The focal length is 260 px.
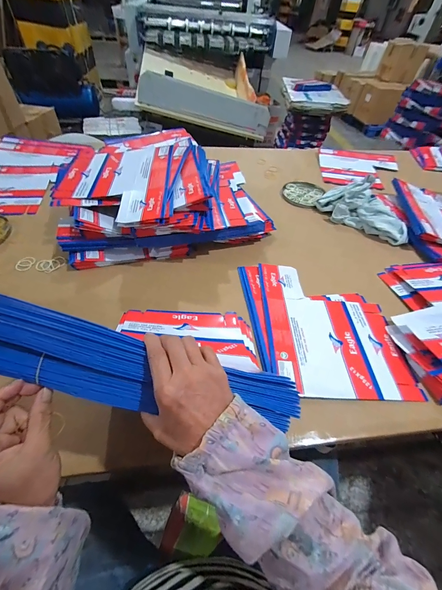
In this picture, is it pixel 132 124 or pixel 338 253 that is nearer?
pixel 338 253

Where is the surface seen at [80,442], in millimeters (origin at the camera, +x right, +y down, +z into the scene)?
(-211, 222, 388)

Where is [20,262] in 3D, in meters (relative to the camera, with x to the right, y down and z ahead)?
(-0.490, -0.079, 0.631)

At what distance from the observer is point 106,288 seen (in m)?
0.60

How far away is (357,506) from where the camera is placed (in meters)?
0.92

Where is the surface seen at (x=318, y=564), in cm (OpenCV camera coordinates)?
(8.3, 22.9, 22.0)

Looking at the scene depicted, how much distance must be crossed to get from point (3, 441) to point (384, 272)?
2.705 ft

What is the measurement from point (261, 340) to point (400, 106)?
1.77 m

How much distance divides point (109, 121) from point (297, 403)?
2.75 meters

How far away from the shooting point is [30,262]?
0.64 m

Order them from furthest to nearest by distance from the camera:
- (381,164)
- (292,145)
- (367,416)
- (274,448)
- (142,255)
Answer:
(292,145) → (381,164) → (142,255) → (367,416) → (274,448)

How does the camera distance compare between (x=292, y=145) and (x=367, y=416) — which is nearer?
(x=367, y=416)

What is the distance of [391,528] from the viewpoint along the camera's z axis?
0.88m

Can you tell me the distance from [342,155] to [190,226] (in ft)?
3.10

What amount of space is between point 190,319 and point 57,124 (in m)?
2.12

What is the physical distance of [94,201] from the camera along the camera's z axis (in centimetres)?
63.4

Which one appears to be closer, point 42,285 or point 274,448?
point 274,448

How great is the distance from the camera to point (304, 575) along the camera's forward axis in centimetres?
21.7

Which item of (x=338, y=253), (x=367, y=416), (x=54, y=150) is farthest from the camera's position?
(x=54, y=150)

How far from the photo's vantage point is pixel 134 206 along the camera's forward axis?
1.943ft

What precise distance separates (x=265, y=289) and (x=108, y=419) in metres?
0.42

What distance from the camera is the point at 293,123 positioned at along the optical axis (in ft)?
7.11

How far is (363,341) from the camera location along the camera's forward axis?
558mm
